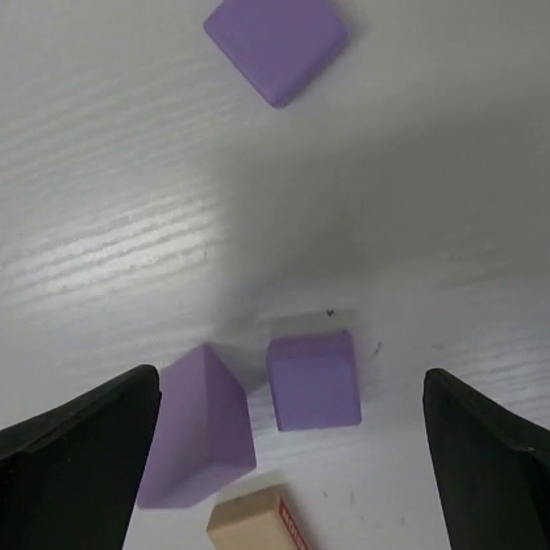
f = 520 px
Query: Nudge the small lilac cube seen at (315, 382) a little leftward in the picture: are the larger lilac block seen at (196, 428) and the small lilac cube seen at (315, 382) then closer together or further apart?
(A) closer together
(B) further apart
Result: A
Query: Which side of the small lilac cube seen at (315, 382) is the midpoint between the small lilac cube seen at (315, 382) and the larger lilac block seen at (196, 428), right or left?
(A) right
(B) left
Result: B
